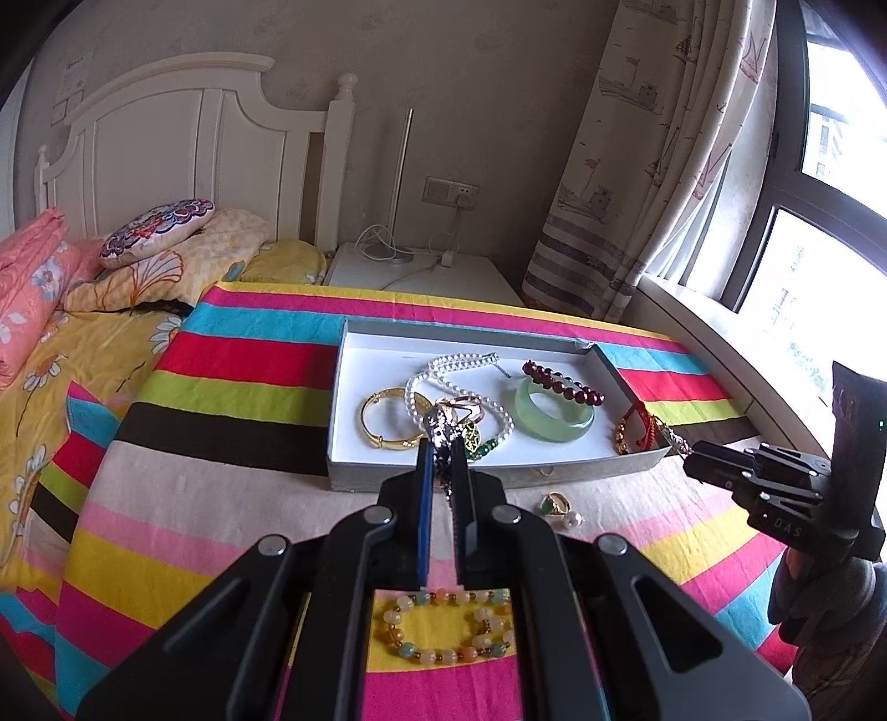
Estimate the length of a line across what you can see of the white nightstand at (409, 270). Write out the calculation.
Actual size ≈ 52.2 cm
Edges: (331, 262), (506, 281)
Apparent size = sqrt((506 - 331)^2 + (281 - 262)^2) = 176 px
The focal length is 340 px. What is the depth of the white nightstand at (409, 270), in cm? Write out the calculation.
Distance from the camera = focal length * actual size / apparent size = 340 * 52.2 / 176 = 100.8 cm
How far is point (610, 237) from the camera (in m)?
0.81
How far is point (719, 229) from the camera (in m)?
0.65
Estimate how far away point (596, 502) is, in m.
0.24
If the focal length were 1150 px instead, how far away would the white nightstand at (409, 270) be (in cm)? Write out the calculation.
Distance from the camera = focal length * actual size / apparent size = 1150 * 52.2 / 176 = 341.1 cm
